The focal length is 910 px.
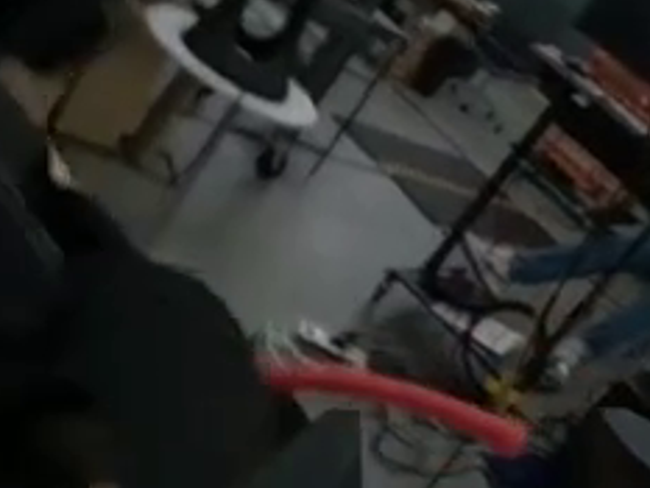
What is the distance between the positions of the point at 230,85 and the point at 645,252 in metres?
1.482

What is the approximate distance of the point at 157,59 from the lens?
258.2 cm

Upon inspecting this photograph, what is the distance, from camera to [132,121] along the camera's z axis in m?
2.698

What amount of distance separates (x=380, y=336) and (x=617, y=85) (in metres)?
1.043

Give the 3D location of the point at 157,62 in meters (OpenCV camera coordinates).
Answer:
(-0.459, -0.501, 2.590)

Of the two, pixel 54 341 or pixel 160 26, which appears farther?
pixel 160 26

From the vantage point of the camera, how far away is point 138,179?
2690 mm

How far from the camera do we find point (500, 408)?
253.6 centimetres

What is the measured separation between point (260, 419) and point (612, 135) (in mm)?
2681

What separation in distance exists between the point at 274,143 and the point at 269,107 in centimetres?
176.0

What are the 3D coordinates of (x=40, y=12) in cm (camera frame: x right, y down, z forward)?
(-6.7, -5.5, 22.5)

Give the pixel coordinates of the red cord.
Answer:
(397, 402)

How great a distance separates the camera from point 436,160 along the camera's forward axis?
188.04 inches

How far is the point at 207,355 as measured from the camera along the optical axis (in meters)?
0.132

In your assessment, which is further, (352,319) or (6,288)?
(352,319)

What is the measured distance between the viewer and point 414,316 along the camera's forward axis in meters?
3.065

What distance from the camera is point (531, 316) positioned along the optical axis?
2909 millimetres

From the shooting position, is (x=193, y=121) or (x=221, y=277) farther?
(x=193, y=121)
